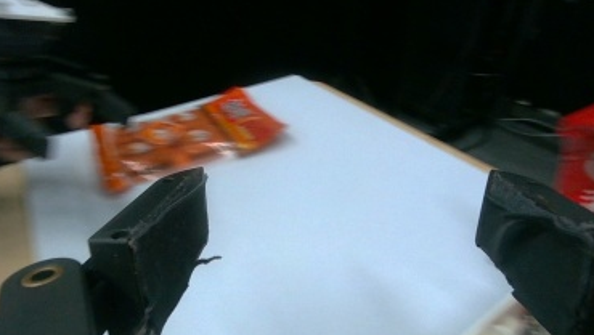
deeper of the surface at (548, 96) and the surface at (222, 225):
The surface at (548, 96).
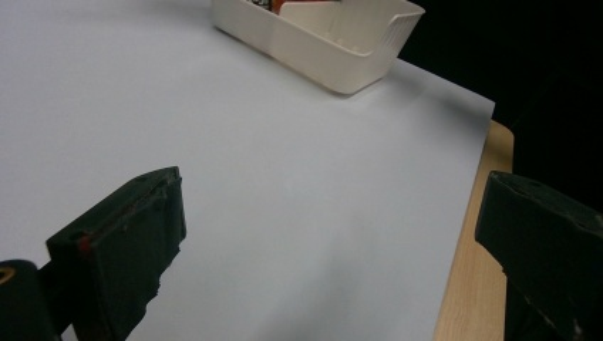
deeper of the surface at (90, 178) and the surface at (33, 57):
The surface at (33, 57).
